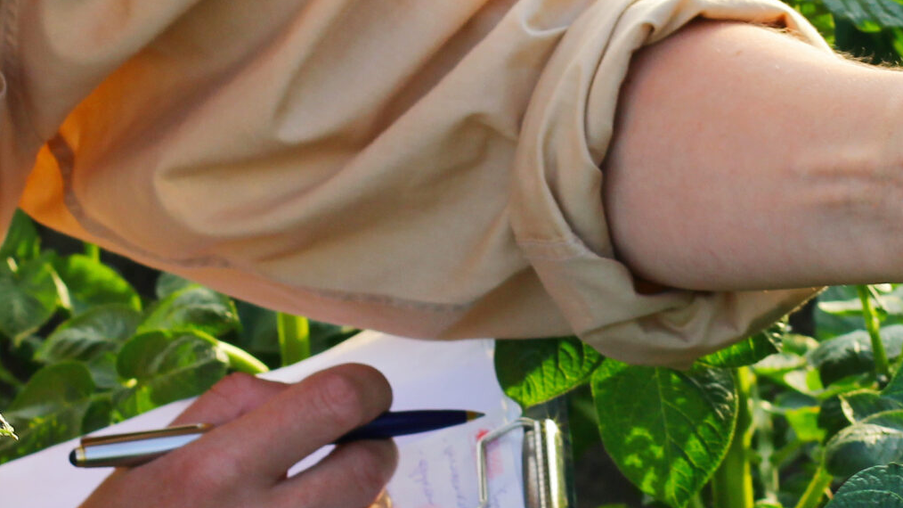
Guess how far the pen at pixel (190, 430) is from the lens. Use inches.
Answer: Approximately 42.7 in.
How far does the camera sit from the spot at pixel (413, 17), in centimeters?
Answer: The camera is 104.6 cm from the spot at pixel (413, 17).
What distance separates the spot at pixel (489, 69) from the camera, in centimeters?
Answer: Estimated at 102.7 cm.
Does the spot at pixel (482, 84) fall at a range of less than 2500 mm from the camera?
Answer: yes
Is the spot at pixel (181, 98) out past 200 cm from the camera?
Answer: no
